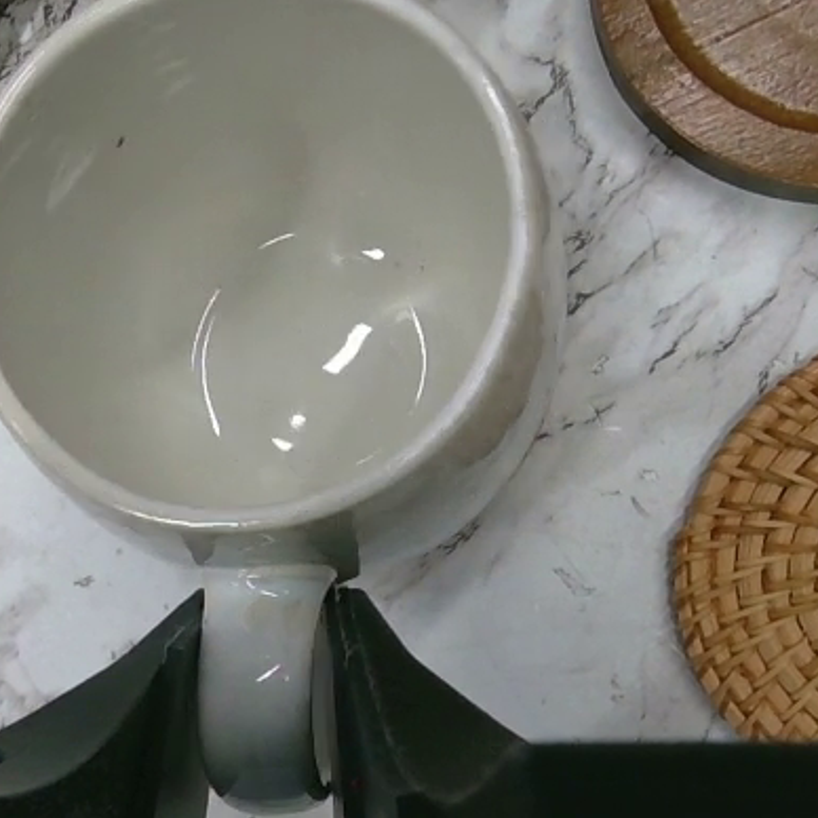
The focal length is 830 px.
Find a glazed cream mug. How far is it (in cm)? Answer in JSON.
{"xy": [260, 256], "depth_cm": 16.1}
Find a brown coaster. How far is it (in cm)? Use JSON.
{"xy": [814, 93], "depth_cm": 15.9}
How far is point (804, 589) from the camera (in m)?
0.17
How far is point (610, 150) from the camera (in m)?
0.18
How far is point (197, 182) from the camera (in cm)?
14.7
